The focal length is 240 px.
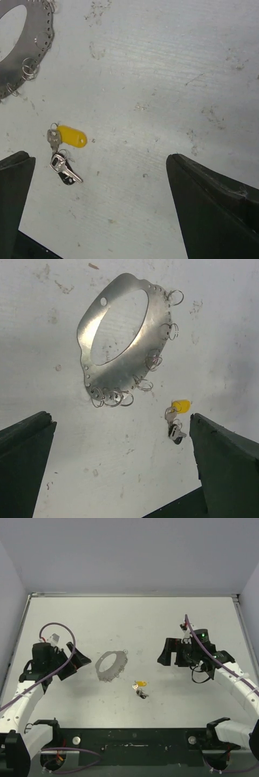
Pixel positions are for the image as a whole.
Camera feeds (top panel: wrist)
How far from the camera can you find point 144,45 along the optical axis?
10.42 inches

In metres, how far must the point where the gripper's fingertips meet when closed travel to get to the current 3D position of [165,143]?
0.137

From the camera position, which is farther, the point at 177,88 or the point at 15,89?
the point at 15,89

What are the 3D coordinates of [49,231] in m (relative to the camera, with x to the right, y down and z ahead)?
(-0.121, 0.157, 0.345)

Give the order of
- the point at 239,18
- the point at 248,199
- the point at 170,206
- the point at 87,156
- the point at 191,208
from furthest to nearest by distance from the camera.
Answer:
the point at 87,156, the point at 170,206, the point at 239,18, the point at 191,208, the point at 248,199

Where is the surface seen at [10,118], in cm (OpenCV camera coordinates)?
(-18.3, -1.6, 34.3)

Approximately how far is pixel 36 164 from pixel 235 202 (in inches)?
12.38

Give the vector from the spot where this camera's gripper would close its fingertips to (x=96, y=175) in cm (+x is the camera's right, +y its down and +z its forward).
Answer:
(-2.4, 4.2, 15.8)

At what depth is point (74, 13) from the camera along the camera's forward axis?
28.7 cm

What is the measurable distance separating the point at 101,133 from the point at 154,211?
0.373ft

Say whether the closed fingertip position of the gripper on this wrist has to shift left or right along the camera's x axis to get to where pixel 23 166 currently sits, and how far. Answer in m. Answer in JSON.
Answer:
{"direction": "left", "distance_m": 0.039}

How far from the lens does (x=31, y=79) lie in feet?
1.050

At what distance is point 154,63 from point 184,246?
214mm

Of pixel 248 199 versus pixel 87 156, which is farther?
pixel 87 156

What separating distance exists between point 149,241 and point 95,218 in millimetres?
76

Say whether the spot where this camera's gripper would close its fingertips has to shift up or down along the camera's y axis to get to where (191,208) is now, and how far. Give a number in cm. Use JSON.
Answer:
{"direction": "down", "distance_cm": 1.8}

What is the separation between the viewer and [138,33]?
26.5 centimetres

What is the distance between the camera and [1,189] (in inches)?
3.81

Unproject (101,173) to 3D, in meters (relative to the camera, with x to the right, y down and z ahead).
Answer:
(-0.037, 0.057, 0.303)

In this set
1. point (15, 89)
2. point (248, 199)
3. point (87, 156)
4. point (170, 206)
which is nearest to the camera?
point (248, 199)

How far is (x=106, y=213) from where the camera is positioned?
0.309 meters

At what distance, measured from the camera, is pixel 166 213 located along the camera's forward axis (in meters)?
0.282

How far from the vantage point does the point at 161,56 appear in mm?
260

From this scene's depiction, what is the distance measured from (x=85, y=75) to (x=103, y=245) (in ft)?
0.752

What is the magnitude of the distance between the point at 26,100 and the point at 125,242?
0.240 m

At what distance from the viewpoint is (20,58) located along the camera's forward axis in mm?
322

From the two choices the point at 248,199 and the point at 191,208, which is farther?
the point at 191,208
